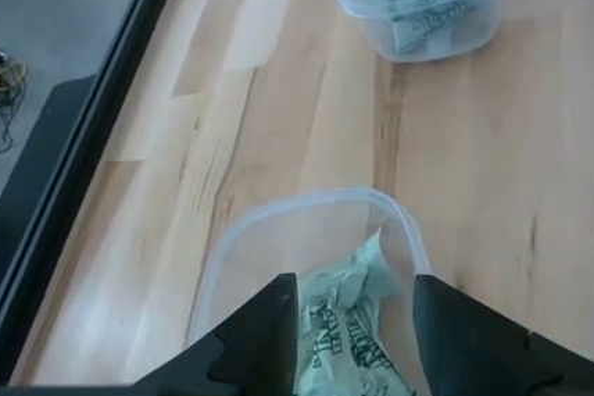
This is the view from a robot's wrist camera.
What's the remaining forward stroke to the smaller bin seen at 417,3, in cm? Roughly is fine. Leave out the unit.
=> 13
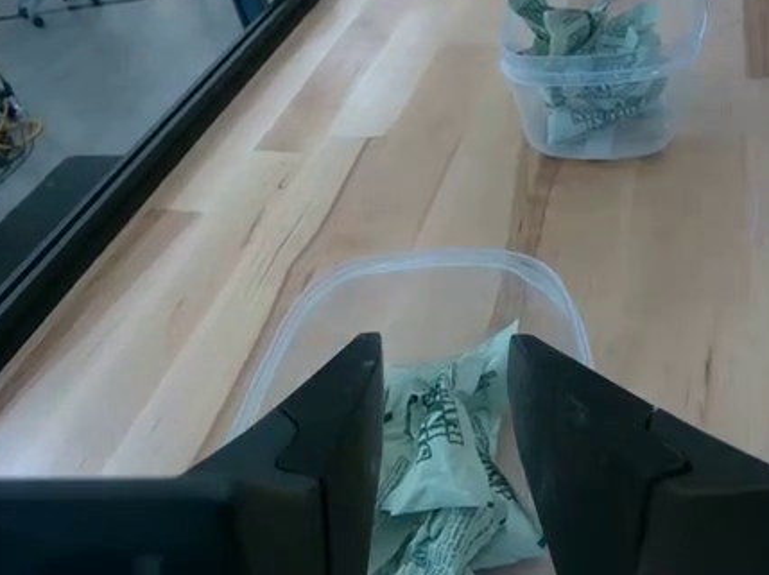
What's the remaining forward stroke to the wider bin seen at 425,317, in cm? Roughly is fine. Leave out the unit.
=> 12
